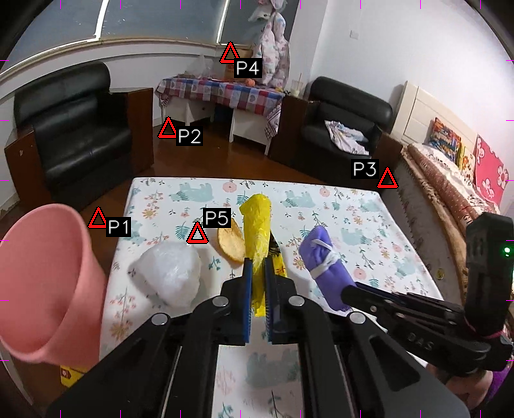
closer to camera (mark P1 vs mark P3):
Mark P1.
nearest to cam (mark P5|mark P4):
Mark P5.
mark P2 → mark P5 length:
2.01 m.
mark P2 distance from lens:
1.81 m.
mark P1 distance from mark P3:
1.81 m.
